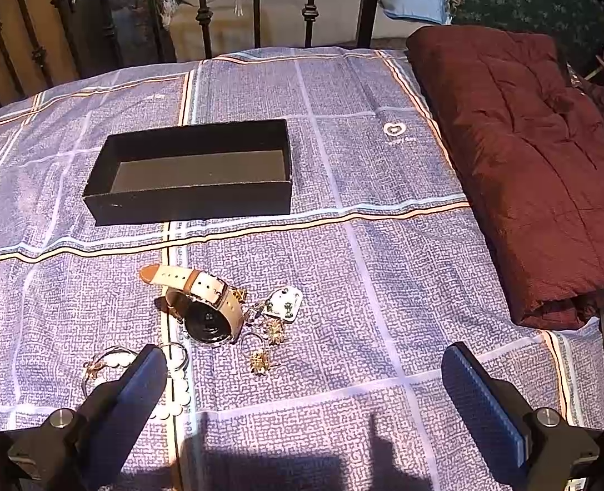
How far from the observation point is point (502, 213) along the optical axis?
268 millimetres

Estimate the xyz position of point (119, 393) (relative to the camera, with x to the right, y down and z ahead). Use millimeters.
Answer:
(-49, 39, 76)

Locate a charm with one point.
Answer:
(273, 327)

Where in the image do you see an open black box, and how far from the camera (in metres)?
(192,174), 0.339 metres

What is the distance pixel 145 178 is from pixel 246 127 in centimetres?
12.1

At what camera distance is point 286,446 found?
190 mm

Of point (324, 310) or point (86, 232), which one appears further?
point (86, 232)

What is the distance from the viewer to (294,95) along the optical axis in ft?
1.386

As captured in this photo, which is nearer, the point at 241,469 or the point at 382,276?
the point at 241,469

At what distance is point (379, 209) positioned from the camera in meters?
0.322

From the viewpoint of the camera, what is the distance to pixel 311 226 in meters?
0.305

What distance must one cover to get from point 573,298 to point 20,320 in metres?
0.489

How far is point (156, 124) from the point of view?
38.9 centimetres

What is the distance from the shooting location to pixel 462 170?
13.02 inches

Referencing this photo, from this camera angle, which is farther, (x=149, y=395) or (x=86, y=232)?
(x=86, y=232)

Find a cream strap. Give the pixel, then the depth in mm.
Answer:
(207, 286), 207 mm

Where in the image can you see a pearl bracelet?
[111,363]

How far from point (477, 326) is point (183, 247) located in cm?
25.5

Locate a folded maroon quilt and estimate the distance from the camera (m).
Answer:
[542,177], 0.262 m

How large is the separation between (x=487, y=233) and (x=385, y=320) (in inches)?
5.36

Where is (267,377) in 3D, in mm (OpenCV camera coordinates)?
(-24, 91, 223)

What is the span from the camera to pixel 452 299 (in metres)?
0.256
